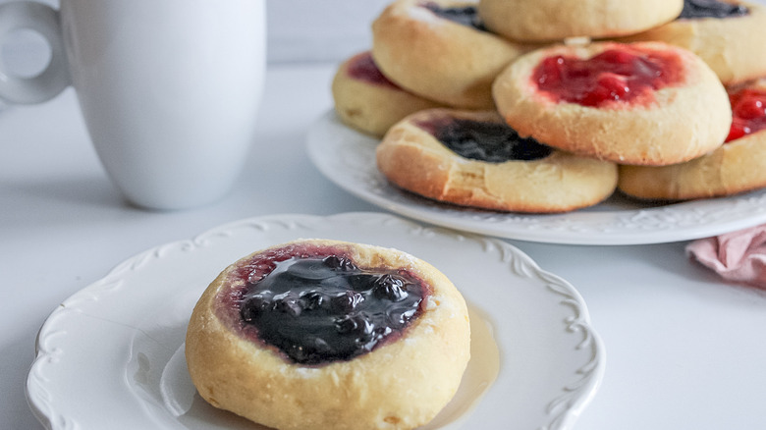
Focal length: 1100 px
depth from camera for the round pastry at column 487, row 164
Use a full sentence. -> Measured from the camera, the round pastry at column 487, row 164 is 426 mm away.
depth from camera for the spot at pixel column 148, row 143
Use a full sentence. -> Measured from the camera, the spot at pixel column 148, row 143 is 435 mm away.
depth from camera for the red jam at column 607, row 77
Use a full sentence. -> Measured from the camera, the red jam at column 607, row 77 is 432 mm away.
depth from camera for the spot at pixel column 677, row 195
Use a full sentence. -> Measured from the camera, the spot at pixel column 677, row 195 is 431 mm away.
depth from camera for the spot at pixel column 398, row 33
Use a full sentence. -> Measured from the camera, the spot at pixel column 398, row 33 is 488 mm away.
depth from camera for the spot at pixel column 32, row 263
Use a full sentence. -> Measured from the camera, the spot at pixel column 32, row 263 is 426 mm away.
